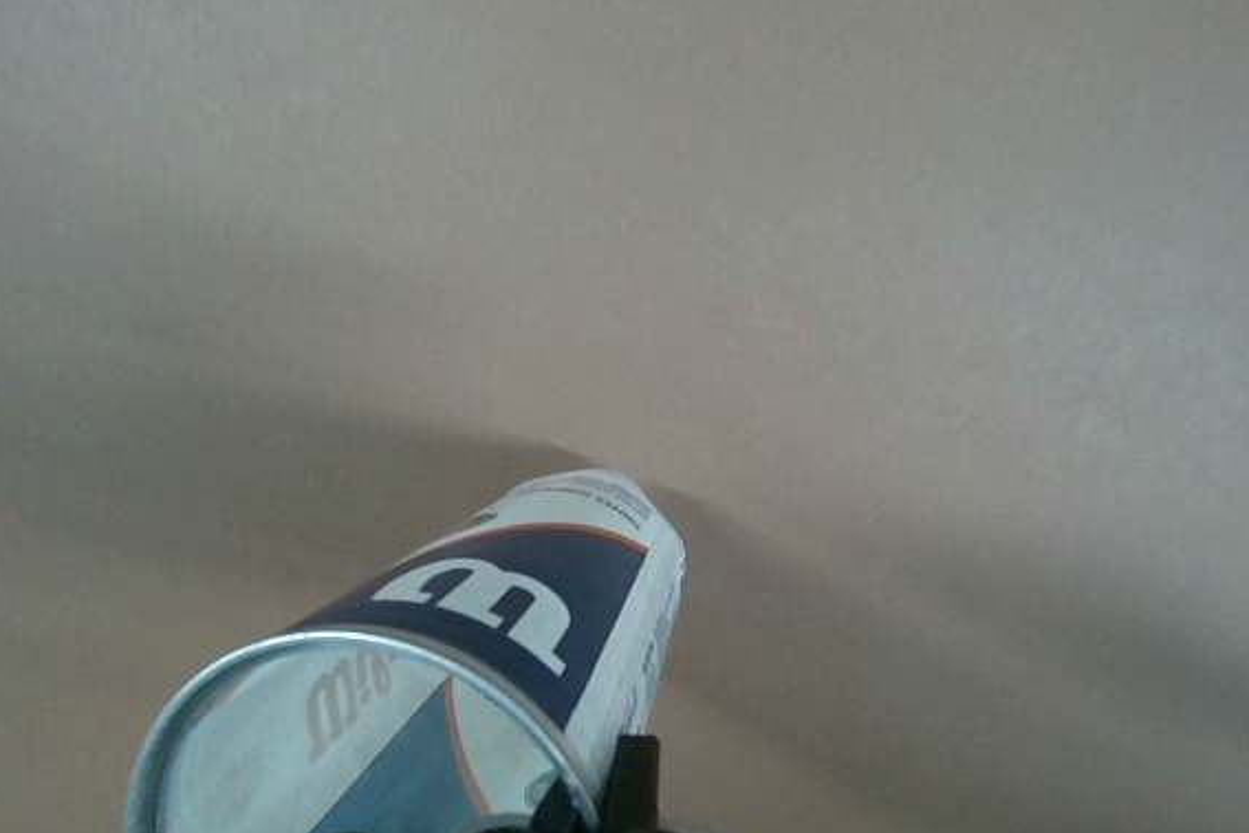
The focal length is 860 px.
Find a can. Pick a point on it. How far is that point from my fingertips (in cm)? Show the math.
Where the fingertips would meet: at (609, 819), depth ≈ 16.4 cm
Can: at (419, 708), depth ≈ 20.3 cm
Forward = object depth - fingertip depth = 20.3 - 16.4 = 3.9 cm
Right of the fingertips ≈ -4.8 cm
Down from the fingertips ≈ -1.2 cm
Distance = sqrt(forward^2 + right^2 + down^2) = sqrt(3.9^2 + (-4.8)^2 + (-1.2)^2) = 6.3 cm
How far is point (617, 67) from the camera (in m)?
0.320
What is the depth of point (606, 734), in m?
0.147
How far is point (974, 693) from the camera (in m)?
0.378
